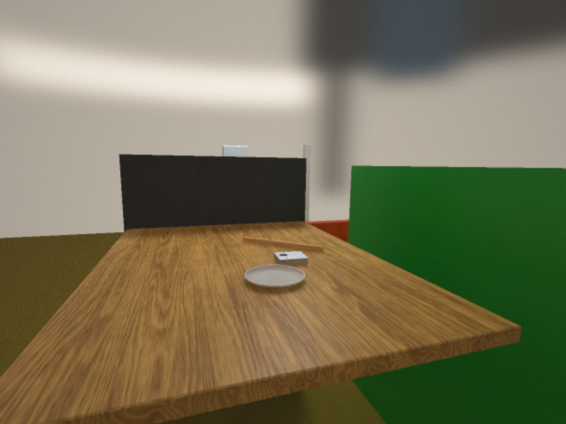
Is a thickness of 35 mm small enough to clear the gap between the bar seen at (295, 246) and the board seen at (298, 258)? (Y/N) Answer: Y
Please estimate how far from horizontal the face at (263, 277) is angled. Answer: 0 deg
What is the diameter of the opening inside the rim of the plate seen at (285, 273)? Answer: 130 mm
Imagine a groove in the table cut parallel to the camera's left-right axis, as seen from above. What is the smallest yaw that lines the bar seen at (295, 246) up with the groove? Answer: 24 deg
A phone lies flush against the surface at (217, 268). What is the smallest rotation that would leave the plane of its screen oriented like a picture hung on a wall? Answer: 90 deg
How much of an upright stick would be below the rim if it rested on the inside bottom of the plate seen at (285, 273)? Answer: 10 mm
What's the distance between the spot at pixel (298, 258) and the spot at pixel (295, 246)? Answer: 151 mm
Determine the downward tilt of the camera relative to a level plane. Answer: 9 deg
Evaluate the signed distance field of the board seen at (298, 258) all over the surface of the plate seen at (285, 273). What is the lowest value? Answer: 26 mm
